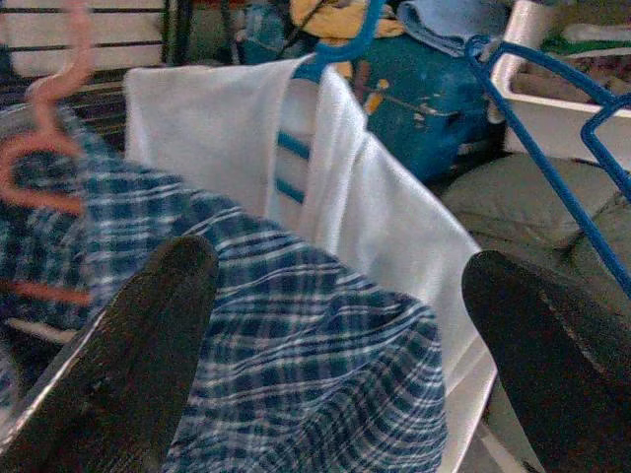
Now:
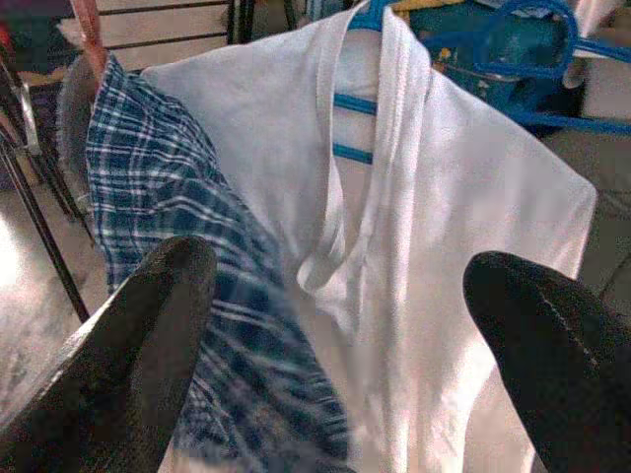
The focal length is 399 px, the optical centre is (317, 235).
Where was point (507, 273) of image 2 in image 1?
on the gripper
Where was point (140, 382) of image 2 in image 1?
on the gripper
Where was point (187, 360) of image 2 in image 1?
on the gripper
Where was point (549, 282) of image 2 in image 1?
on the gripper
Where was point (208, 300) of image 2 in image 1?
on the gripper
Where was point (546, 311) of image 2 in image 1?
on the gripper
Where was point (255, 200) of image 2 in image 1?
hidden
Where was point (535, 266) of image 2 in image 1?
on the gripper
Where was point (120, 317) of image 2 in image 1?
on the gripper
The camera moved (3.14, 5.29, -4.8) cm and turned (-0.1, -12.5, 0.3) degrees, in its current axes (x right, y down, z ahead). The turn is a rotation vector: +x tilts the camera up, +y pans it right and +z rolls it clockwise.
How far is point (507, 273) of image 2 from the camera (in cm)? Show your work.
Same point in image 1: it moves with the camera, so can't triangulate
Depth by eye: about 8.8 cm
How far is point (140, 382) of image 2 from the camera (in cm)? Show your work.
Same point in image 1: it moves with the camera, so can't triangulate
Depth by eye: about 6.1 cm
